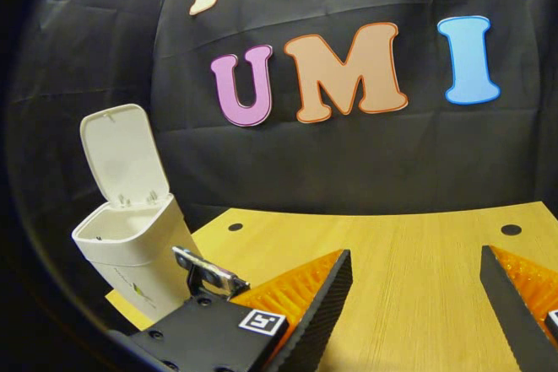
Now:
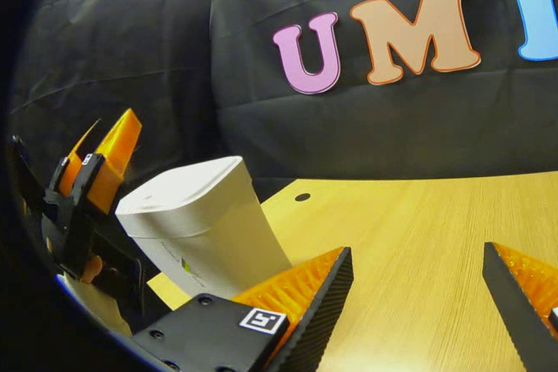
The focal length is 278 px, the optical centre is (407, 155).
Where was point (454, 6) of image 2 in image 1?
[385, 47]
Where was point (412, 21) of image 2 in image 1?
[343, 60]
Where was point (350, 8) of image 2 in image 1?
[285, 42]
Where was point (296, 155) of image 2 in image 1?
[228, 186]
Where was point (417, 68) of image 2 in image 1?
[345, 109]
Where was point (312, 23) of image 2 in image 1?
[248, 54]
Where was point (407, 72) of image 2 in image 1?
[335, 112]
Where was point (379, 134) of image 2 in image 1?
[306, 171]
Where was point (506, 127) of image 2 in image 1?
[428, 168]
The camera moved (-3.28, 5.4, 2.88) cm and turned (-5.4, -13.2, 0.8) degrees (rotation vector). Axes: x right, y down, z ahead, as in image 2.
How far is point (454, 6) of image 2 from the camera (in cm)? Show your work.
Match in image 1: (385, 47)
Lens distortion: too large to triangulate
Depth by eye ≈ 68.1 cm
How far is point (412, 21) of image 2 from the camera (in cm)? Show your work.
Match in image 1: (343, 60)
Lens distortion: too large to triangulate
Depth by eye ≈ 73.2 cm
